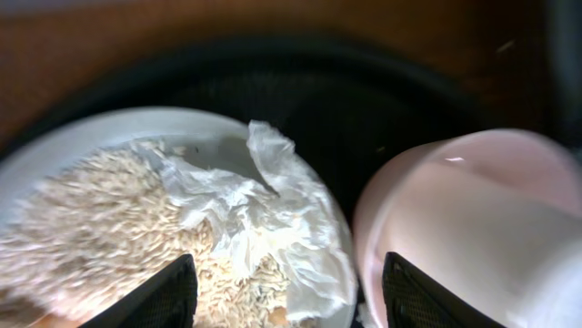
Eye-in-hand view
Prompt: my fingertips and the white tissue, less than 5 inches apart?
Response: Yes.

